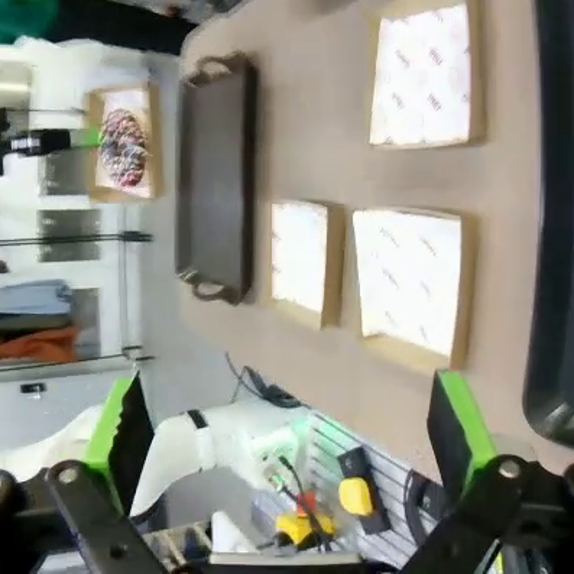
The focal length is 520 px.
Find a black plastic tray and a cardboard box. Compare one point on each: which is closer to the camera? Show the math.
Black plastic tray: pixel (214, 213), depth ≈ 88.3 cm
Cardboard box: pixel (414, 255), depth ≈ 48.7 cm
Comparison: 48.7 < 88.3
Closer: cardboard box
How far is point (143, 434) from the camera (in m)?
0.126
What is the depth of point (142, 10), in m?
2.662
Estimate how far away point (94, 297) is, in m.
4.020
